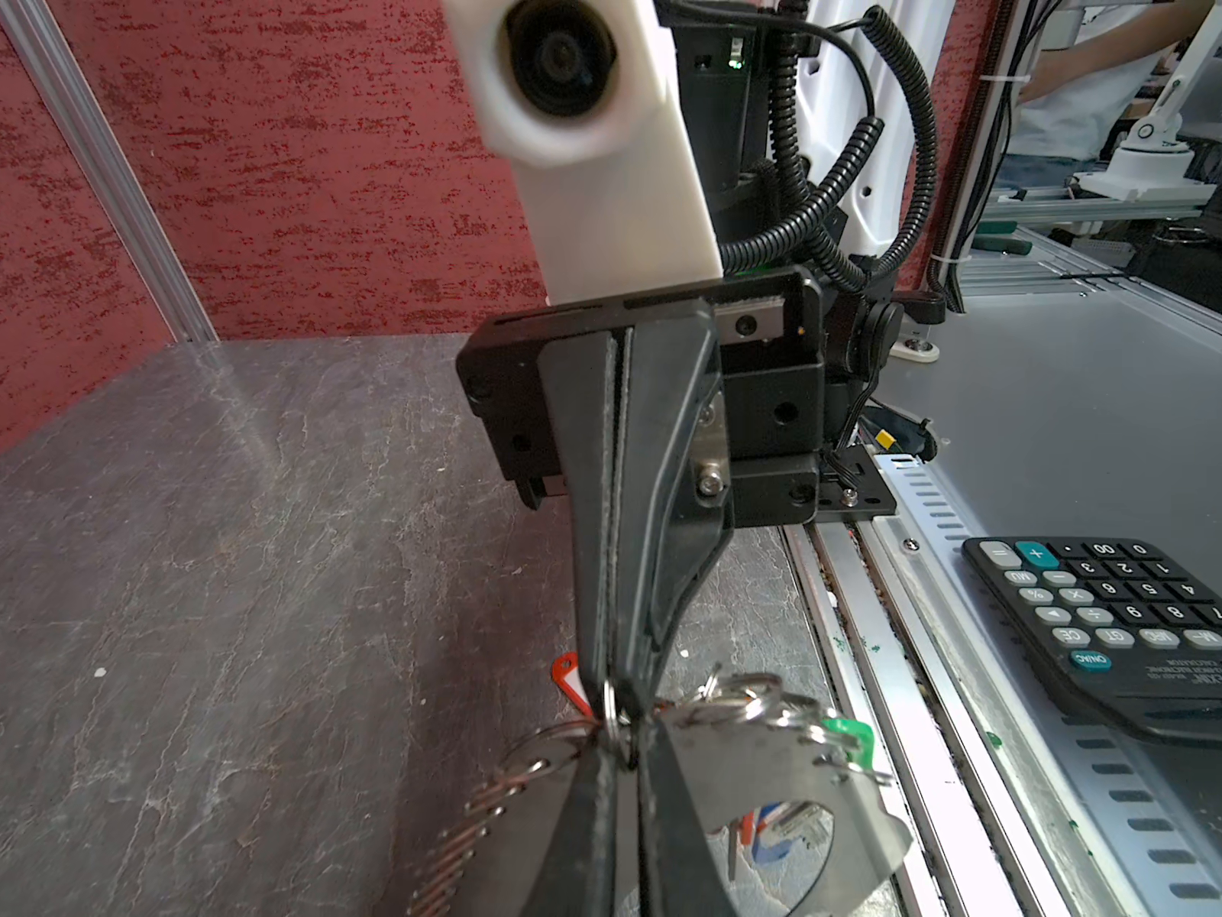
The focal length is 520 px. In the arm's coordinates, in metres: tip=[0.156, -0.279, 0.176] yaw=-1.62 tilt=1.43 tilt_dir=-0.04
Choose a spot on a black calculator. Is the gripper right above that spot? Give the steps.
Black calculator: at (1139, 647)
Spot straight below the gripper: (622, 753)
Gap right in the picture ≈ 0.252 m
Gap up in the picture ≈ 0.111 m
Picture right, in the arm's axes = (cos(yaw), sin(yaw)) = (cos(-1.62), sin(-1.62)) = (-0.049, -0.999)
Picture up, in the arm's axes = (-sin(yaw), cos(yaw)) = (0.999, -0.049)
Move = gap right · picture right + gap up · picture up = 0.252 · (-0.049, -0.999) + 0.111 · (0.999, -0.049) = (0.099, -0.257) m
Target = tip + move = (0.156, -0.279) + (0.099, -0.257) = (0.255, -0.536) m
Length of the move = √(0.099² + (-0.257)²) = 0.275 m
Lined up (within 0.02 m)? 0.275 ≥ 0.02, so no
